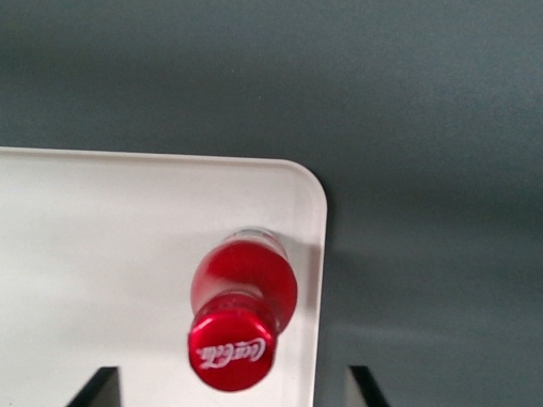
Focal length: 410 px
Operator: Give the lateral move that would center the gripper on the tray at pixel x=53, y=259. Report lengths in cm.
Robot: 14.7 cm left
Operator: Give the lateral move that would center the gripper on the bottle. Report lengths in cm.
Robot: 0.7 cm right
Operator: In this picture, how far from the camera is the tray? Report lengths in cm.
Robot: 31.7 cm
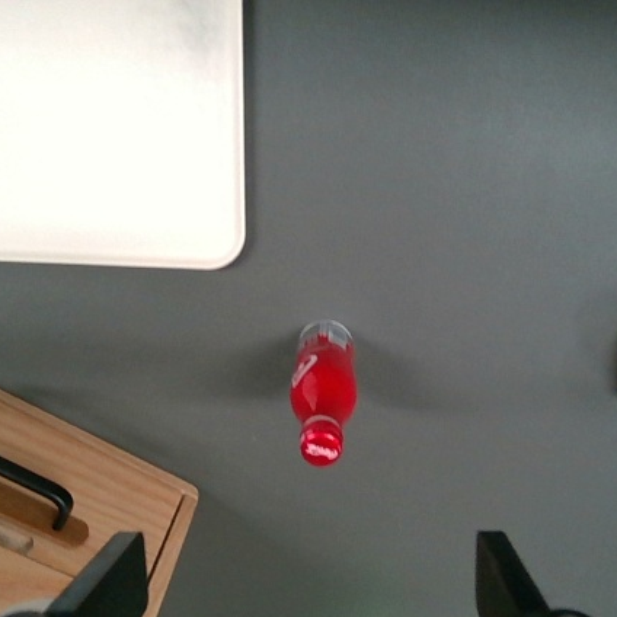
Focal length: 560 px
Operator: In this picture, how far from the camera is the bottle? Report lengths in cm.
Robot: 41.9 cm
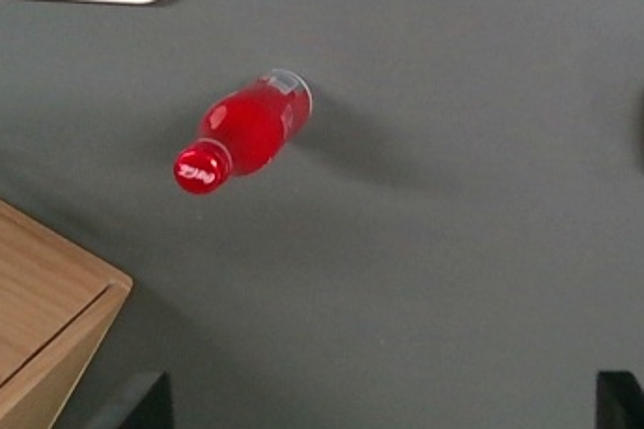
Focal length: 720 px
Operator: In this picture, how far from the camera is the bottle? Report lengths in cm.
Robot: 44.6 cm
